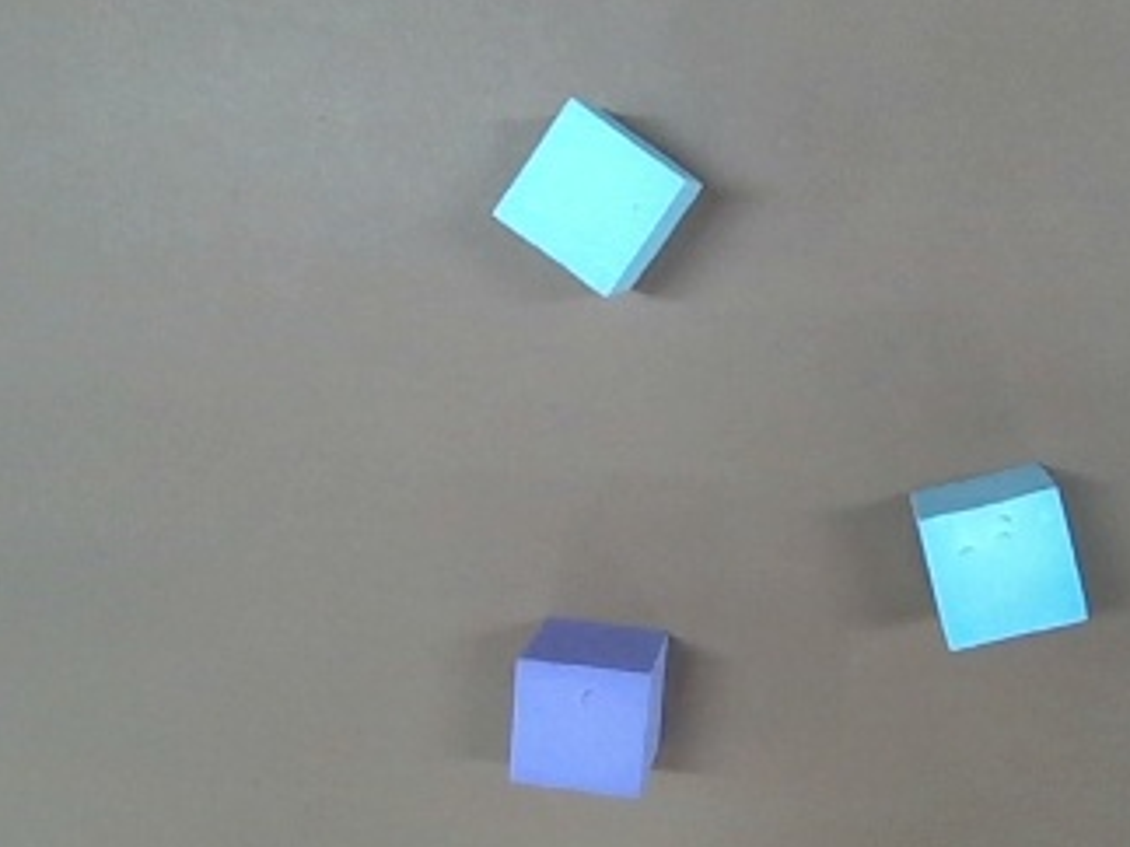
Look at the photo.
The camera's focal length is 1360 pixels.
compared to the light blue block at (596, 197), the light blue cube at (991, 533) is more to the right in this shot.
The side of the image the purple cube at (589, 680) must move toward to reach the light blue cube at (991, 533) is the right.
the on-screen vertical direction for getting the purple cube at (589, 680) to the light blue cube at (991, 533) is up
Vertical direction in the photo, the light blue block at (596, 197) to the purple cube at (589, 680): down.
